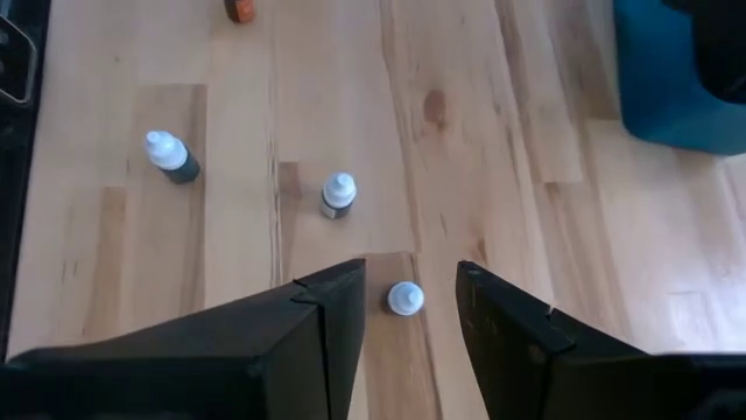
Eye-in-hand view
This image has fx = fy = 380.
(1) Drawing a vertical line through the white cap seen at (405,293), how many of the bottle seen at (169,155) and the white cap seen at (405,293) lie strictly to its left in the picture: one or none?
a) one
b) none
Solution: a
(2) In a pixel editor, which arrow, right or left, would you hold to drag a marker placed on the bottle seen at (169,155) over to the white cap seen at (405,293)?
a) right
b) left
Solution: a
